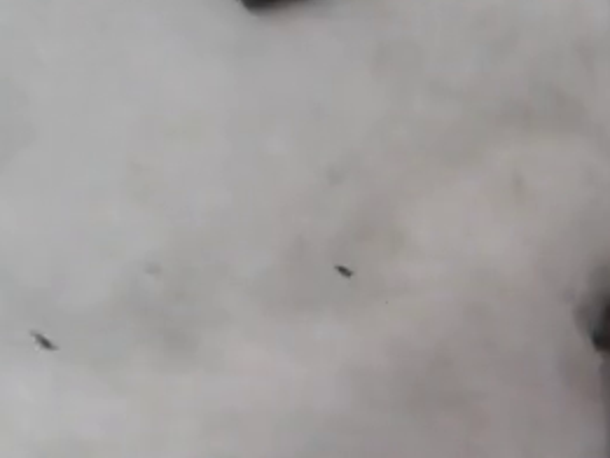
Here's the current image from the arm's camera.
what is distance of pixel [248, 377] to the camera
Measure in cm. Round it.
20
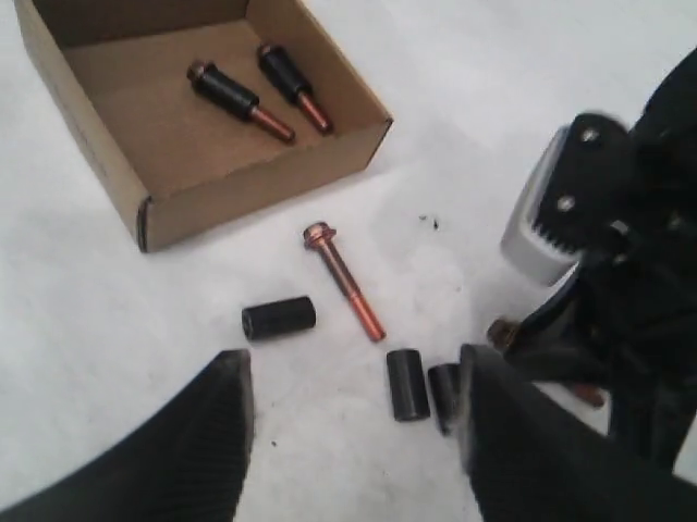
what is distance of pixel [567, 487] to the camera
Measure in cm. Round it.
7
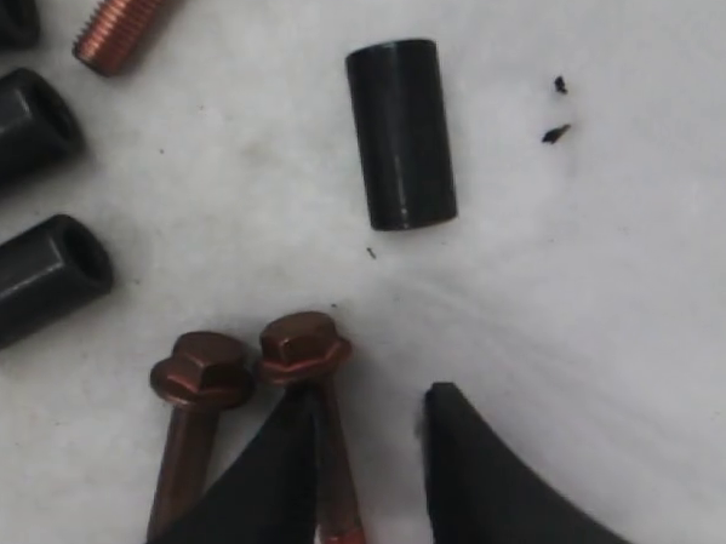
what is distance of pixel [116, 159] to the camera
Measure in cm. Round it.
12
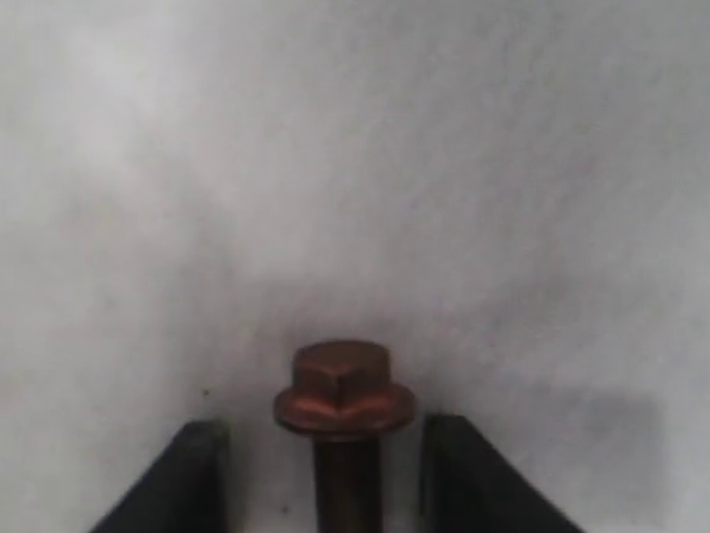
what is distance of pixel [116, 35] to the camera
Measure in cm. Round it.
11
